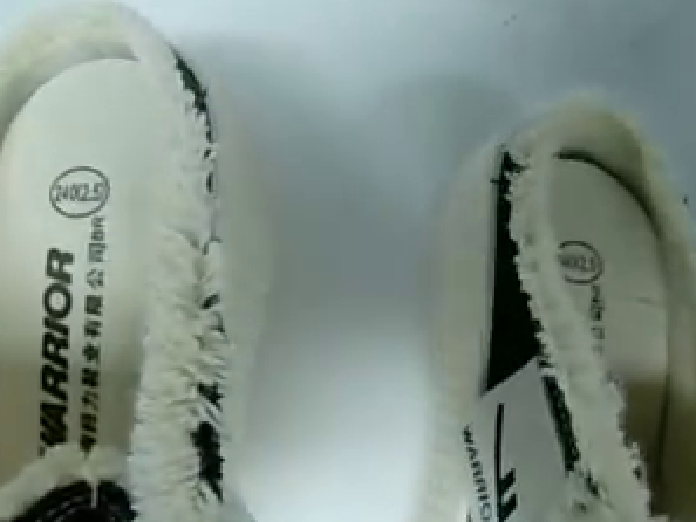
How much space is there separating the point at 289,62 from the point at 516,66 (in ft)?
0.272

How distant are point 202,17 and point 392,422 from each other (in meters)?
0.153

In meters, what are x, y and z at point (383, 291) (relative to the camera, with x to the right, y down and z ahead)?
(0.011, 0.009, 0.150)

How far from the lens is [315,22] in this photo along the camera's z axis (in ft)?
0.541

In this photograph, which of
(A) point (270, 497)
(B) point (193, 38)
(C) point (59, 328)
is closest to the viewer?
(C) point (59, 328)

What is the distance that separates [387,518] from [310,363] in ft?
0.178

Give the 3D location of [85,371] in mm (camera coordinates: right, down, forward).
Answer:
(-57, 23, 96)

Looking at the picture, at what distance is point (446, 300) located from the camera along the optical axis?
15.0cm

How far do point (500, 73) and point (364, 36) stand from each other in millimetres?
49

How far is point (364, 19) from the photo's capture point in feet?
0.547

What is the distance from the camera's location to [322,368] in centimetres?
14.5

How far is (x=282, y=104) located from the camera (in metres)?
0.158

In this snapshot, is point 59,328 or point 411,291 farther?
point 411,291

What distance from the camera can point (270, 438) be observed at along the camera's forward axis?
0.458 ft

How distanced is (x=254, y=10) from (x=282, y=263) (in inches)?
3.76

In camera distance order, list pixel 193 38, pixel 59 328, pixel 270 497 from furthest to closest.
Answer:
pixel 193 38
pixel 270 497
pixel 59 328

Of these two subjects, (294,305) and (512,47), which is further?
(512,47)

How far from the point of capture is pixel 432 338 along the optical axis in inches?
5.87

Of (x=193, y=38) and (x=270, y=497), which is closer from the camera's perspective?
(x=270, y=497)

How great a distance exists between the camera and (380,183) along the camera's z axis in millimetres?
156

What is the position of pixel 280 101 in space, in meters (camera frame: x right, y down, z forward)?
(-0.019, -0.053, 0.158)

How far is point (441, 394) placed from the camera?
5.74 inches

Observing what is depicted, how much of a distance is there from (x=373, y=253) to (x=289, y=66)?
0.069 m
